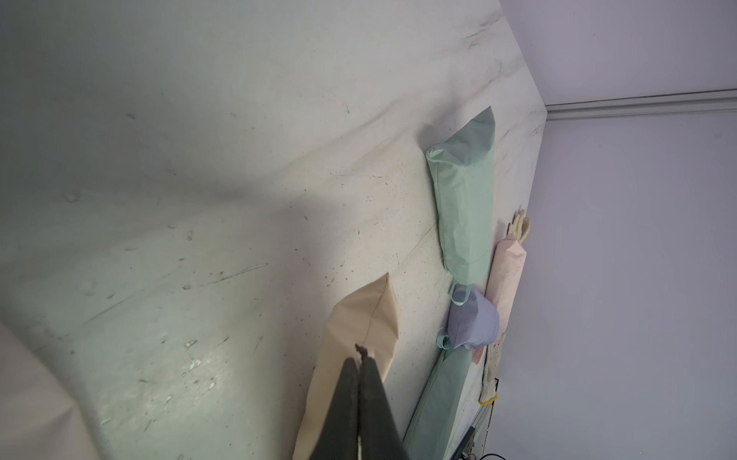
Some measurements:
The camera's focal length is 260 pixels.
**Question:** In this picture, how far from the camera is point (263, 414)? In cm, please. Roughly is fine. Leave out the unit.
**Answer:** 16

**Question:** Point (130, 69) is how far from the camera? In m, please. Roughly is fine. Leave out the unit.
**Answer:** 0.09

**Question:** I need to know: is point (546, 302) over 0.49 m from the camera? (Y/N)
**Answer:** Y

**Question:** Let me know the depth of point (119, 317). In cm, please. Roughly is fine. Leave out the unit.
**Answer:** 10

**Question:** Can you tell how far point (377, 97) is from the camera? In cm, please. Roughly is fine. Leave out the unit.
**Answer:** 18

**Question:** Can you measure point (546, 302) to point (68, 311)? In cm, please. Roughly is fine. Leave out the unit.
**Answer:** 86

